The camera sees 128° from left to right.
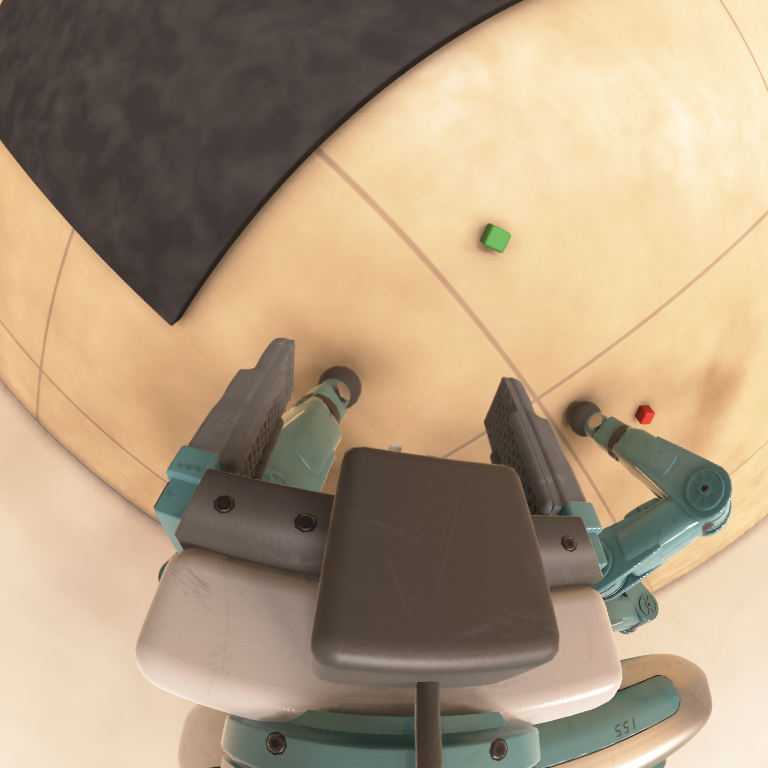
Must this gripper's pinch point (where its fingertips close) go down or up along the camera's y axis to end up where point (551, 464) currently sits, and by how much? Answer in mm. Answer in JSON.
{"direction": "down", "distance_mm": 28}

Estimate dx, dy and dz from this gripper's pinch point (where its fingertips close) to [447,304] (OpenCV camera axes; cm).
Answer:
(6.1, -8.3, 19.3)

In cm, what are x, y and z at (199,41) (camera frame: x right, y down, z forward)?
(-17.3, -32.1, 17.3)

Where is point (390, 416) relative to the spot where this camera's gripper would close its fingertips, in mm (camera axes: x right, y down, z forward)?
(3, 41, 277)

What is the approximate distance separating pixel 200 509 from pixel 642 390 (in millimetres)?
528

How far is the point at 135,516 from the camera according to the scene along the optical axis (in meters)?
0.611

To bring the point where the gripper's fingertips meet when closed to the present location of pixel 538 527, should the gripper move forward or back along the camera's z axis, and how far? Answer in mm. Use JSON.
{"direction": "back", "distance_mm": 86}

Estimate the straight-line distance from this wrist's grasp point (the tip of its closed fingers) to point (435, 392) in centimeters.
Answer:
26.1

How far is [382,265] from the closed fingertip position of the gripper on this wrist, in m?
0.209

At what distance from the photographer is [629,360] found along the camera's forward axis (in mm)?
373

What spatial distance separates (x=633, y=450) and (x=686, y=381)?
0.235 meters

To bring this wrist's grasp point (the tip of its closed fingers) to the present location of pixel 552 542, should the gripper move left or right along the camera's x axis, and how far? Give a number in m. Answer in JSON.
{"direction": "right", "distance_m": 0.034}

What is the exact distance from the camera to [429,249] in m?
0.320

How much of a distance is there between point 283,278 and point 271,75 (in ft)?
0.686

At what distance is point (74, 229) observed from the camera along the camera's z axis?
270 mm

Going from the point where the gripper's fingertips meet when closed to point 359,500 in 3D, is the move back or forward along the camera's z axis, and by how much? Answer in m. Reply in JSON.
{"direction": "back", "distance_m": 0.112}

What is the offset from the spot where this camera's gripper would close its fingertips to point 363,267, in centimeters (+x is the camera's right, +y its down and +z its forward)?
(-2.6, -11.7, 17.5)

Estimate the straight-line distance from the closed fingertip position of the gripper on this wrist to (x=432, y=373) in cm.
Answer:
24.6

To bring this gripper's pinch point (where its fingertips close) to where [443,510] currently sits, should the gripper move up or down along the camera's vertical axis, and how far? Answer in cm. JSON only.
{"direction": "down", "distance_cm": 1.9}

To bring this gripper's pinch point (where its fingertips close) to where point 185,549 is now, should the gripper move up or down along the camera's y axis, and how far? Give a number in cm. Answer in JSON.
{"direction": "down", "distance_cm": 3.5}
